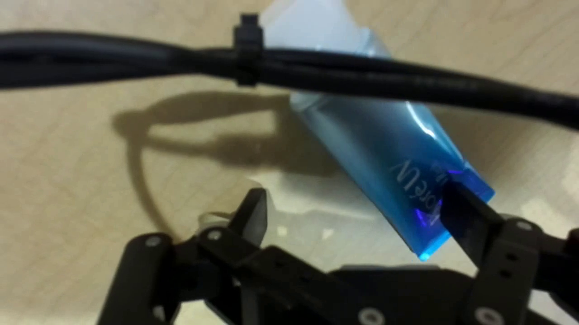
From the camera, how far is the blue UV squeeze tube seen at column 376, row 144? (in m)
0.134 m
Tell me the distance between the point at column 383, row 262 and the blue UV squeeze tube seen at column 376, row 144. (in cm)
8.4 cm
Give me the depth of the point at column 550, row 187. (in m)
0.192 m
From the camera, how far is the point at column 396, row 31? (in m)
0.141 m
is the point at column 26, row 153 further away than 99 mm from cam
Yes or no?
yes
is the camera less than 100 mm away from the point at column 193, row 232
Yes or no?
no
